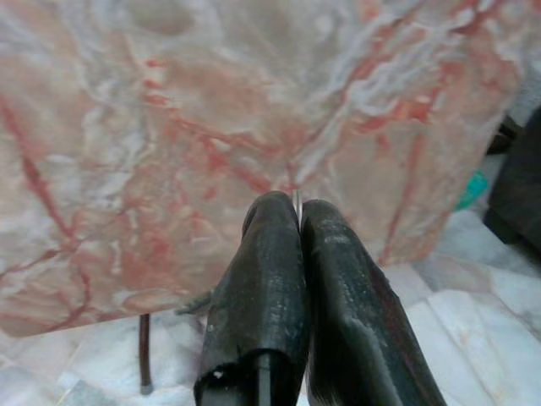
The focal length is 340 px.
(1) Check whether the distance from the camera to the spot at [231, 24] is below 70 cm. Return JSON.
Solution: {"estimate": true}
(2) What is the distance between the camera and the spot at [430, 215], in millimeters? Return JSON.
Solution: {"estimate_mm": 672}
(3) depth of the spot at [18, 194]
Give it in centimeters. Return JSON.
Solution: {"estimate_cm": 40.8}
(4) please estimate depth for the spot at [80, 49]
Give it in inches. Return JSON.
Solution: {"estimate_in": 13.0}
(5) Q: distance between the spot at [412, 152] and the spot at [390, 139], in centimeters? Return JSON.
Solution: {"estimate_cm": 5.9}
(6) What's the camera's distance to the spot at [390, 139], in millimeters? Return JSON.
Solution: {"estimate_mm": 517}
